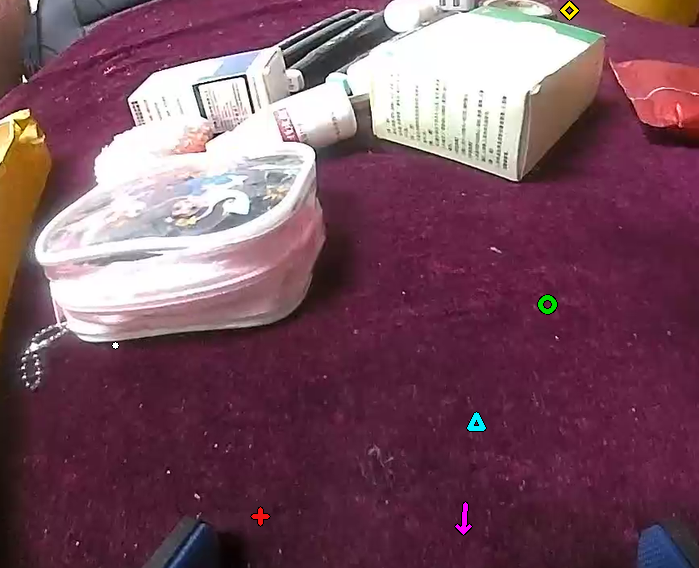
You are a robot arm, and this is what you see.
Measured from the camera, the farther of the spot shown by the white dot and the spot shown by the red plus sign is the spot shown by the white dot.
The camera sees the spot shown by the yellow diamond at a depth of 32.9 centimeters.
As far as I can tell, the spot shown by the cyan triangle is 10.7 centimeters from the camera.
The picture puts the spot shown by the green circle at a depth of 12.8 centimeters.
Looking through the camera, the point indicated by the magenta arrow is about 9.0 centimeters away.
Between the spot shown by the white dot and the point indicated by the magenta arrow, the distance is 11.4 centimeters.
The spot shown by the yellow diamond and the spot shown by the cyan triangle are 36.8 centimeters apart.
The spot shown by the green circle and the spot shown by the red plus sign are 9.2 centimeters apart.
